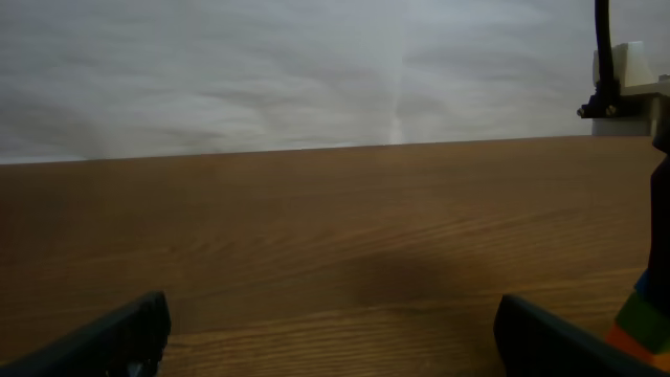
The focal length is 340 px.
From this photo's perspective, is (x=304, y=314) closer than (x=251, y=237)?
Yes

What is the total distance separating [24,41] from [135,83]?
0.477ft

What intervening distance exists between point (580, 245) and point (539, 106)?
1.274 feet

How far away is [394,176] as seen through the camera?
0.558 m

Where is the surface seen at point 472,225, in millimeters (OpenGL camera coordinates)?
(189, -47, -443)

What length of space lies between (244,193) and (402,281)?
0.865 ft

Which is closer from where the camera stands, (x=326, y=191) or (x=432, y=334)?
(x=432, y=334)

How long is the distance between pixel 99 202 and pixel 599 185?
765mm

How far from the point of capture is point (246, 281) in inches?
13.75

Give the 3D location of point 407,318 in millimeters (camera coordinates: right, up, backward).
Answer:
(73, -119, -312)

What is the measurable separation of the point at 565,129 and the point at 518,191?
1.080ft

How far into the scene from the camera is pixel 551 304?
33.0 cm

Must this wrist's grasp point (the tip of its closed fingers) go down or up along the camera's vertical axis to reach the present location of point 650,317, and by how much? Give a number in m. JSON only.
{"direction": "down", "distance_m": 0.042}

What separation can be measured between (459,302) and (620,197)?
388 mm

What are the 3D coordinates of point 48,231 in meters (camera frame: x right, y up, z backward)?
(-0.341, -0.052, -0.409)

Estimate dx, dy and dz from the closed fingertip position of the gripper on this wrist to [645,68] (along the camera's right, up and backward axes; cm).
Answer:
(17.5, 10.3, -8.9)

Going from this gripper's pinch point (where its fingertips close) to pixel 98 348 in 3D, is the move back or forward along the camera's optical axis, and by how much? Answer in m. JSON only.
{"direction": "back", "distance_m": 0.024}

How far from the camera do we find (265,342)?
28.7 centimetres

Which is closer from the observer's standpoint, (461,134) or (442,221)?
(442,221)

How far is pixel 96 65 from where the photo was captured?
51.4 centimetres

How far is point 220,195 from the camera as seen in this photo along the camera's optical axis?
1.620 ft

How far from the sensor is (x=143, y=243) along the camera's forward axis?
0.395 metres

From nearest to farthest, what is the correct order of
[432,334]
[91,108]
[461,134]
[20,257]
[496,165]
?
1. [432,334]
2. [20,257]
3. [91,108]
4. [496,165]
5. [461,134]

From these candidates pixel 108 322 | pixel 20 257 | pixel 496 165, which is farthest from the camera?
pixel 496 165

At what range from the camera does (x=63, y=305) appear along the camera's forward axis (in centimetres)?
31.5

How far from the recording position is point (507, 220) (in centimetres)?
45.6

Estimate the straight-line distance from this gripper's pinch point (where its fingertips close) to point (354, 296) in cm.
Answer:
24.8
